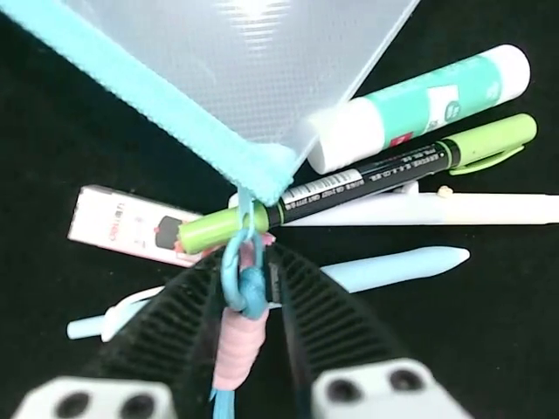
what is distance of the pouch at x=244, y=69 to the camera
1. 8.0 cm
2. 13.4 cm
2.
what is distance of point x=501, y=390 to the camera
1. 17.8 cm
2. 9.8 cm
1.
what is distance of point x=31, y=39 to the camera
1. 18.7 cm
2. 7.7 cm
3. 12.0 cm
3.
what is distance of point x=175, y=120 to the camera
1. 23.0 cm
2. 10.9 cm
2.
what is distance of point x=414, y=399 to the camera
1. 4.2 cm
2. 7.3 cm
2.
